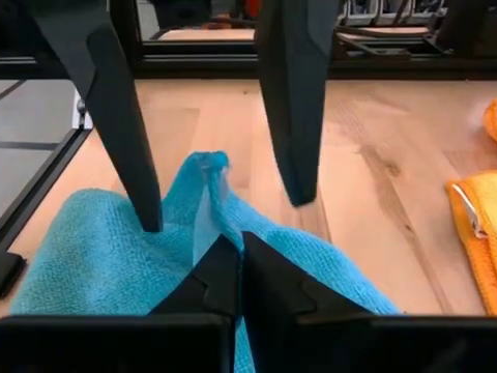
> Measure the sideways offset of the white tag located at (473, 217) from the jaws.
Options: right 0.137 meters | left 0.137 meters
right 0.137 meters
> The blue towel located at (108, 268): offset from the fingertips, in the hand frame?
Options: left 0.055 meters, up 0.035 meters, forward 0.038 meters | right 0.055 meters, down 0.035 meters, forward 0.038 meters | right 0.055 meters, up 0.035 meters, forward 0.038 meters | left 0.055 meters, down 0.035 meters, forward 0.038 meters
left 0.055 meters, down 0.035 meters, forward 0.038 meters
> Quick check: fingertips to the white tag located at (473, 217), along the approach axis, how far?
Options: 0.108 meters | 0.068 meters
0.068 meters
